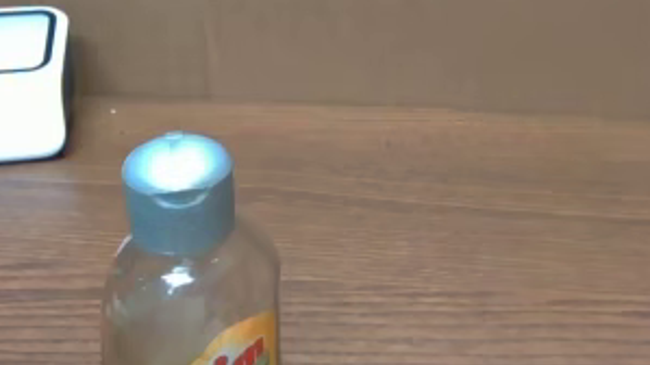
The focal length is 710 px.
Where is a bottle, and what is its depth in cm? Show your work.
Pixel: (192, 340)
Edge pixels: (103, 335), (277, 326)
Span in the image = √((277 − 103)² + (335 − 326)²) = 174 px
Actual span ≈ 5.4 cm
Distance from the camera = focal length × actual span / span in the image = 710 × 5.4 / 174 = 22.0 cm
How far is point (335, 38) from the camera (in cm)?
61.0
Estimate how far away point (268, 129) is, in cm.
58.9
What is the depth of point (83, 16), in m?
0.629
